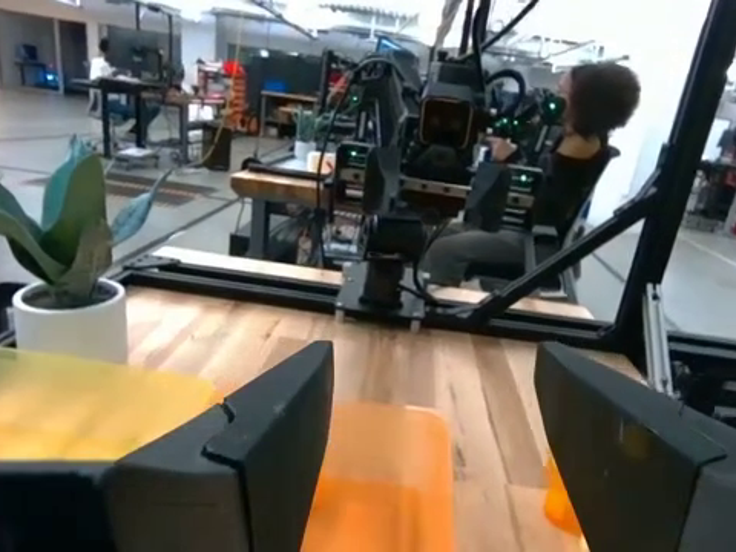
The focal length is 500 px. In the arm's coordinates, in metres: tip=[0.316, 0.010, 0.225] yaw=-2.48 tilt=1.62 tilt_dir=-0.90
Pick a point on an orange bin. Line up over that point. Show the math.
Orange bin: pixel (384, 499)
Going straight down, the gripper lands: below the image
Gap right in the image ≈ 0.007 m
Gap up in the image ≈ 0.237 m
Image right, in the arm's axes = (cos(yaw), sin(yaw)) = (cos(-2.48), sin(-2.48)) = (-0.789, -0.614)
Image up, in the arm's axes = (-sin(yaw), cos(yaw)) = (0.614, -0.789)
Move = gap right · image right + gap up · image up = 0.007 · (-0.789, -0.614) + 0.237 · (0.614, -0.789) = (0.140, -0.191) m
Target = tip + move = (0.316, 0.010) + (0.140, -0.191) = (0.456, -0.181) m
Length of the move = √(0.140² + (-0.191)²) = 0.237 m
Lined up before moving (within 0.02 m)? 0.237 ≥ 0.02, so no
